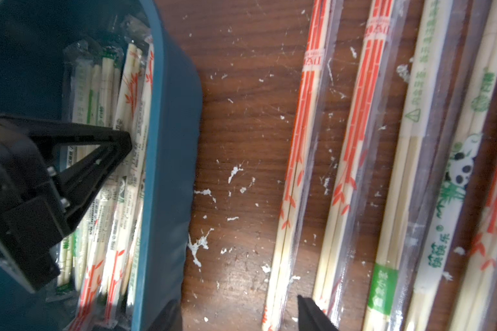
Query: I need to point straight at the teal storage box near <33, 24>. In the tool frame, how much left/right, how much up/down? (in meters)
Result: Left by 0.155 m, up by 0.119 m
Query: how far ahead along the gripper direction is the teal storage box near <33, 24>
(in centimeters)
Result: About 13.9 cm
